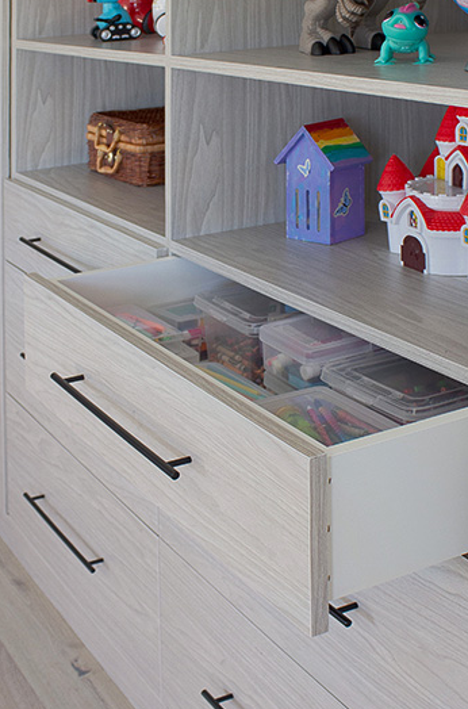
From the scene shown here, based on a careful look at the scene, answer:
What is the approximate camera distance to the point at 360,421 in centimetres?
105

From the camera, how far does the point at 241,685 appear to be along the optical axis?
1462 millimetres

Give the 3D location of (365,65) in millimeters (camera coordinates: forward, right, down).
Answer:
(1314, 167, -364)

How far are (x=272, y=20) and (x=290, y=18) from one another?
3cm

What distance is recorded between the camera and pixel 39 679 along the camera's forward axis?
1.96 meters

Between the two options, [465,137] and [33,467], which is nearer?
[465,137]

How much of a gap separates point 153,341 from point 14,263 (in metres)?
1.10

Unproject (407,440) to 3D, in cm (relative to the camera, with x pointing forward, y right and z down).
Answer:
(90, 15, 8)

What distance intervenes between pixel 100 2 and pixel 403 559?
4.91 ft

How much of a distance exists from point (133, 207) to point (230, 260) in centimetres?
47

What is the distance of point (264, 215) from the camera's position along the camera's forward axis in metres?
1.67

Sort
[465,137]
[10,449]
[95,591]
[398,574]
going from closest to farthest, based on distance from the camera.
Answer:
1. [398,574]
2. [465,137]
3. [95,591]
4. [10,449]

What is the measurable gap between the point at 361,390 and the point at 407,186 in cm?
38

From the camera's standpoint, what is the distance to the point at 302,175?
61.0 inches

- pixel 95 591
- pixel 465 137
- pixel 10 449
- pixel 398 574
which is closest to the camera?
pixel 398 574

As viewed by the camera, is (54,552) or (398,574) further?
(54,552)

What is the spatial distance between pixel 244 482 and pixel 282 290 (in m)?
0.40

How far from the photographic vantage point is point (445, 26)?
5.46ft

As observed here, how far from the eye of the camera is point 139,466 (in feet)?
3.88

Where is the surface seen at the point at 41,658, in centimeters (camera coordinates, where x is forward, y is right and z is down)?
(203, -39, 61)

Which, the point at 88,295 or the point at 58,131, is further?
the point at 58,131

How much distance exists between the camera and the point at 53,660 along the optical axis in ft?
6.63

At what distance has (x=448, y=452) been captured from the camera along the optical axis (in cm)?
95
